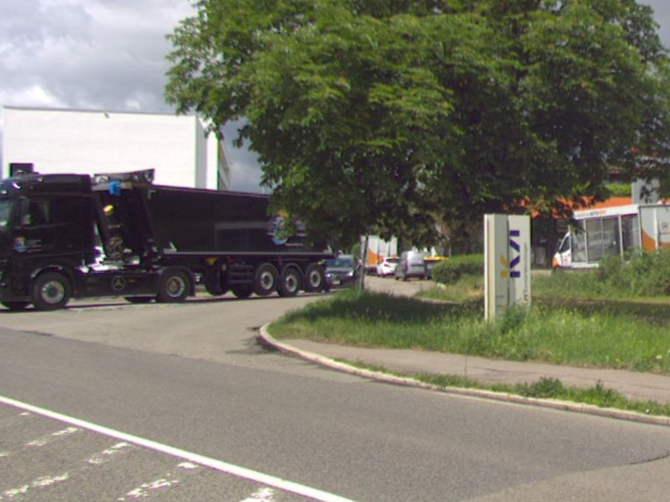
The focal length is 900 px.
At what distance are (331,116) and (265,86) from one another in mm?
2006

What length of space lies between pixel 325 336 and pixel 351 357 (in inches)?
101

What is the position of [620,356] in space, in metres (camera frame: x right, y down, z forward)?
(3.77, 1.37, 11.55)

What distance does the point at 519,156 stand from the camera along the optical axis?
55.2ft

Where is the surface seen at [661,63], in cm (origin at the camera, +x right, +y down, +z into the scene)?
(686, -386, 1821)

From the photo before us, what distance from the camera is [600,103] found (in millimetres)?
16781

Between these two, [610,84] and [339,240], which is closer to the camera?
[610,84]

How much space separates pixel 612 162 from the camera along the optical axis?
23.0 metres

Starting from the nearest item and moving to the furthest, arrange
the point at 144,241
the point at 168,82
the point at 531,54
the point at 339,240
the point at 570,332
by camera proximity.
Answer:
the point at 570,332 < the point at 531,54 < the point at 168,82 < the point at 339,240 < the point at 144,241

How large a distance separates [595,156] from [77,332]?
1150cm

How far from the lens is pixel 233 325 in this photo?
22023 mm

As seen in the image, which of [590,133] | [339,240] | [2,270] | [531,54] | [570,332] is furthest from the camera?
[2,270]

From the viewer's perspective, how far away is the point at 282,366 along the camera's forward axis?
525 inches

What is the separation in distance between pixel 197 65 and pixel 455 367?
9760 mm

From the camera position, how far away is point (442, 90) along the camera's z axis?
618 inches

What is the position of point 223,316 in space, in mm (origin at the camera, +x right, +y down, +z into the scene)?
(-2788, 1667, 24619)

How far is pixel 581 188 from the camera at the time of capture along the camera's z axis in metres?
18.2

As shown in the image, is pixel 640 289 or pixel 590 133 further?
pixel 640 289

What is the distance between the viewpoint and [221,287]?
3362 cm

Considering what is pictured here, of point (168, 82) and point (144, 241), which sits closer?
point (168, 82)

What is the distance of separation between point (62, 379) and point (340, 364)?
11.4 feet

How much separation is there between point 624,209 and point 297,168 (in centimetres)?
1964

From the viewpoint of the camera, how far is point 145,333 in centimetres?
1964
